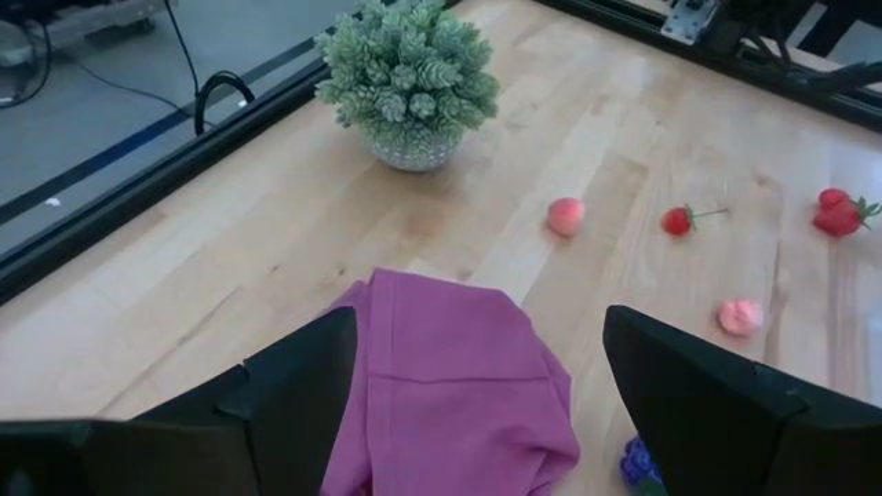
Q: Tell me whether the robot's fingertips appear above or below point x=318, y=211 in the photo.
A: below
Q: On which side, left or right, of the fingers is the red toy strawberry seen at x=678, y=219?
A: right
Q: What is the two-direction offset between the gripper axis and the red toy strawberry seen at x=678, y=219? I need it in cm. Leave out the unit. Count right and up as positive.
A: [20.9, -5.9]
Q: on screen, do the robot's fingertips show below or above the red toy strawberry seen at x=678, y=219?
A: below
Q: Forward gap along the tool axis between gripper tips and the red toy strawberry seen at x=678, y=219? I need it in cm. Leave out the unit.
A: 30.8
